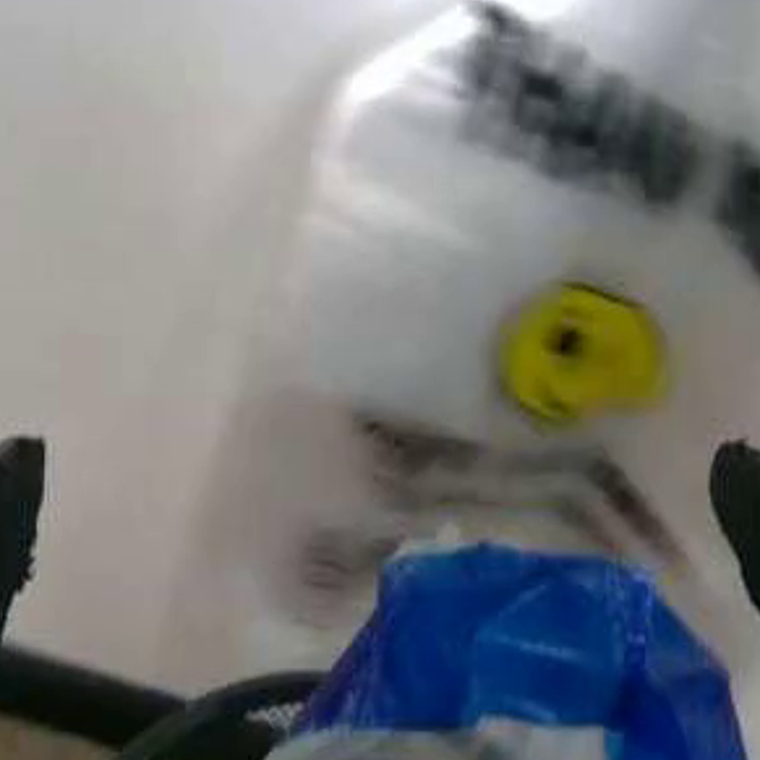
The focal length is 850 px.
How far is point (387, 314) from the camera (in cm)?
38.4
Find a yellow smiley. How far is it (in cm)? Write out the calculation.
Pixel: (581, 353)
Edge pixels: (499, 367), (660, 333)
Apparent span = √((660 - 499)² + (367 - 333)²) = 165 px
Real span ≈ 8.0 cm
Distance = focal length · real span / apparent span = 850 · 8.0 / 165 = 41.2 cm
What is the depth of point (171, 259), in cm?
41.0
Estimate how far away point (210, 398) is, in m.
0.443
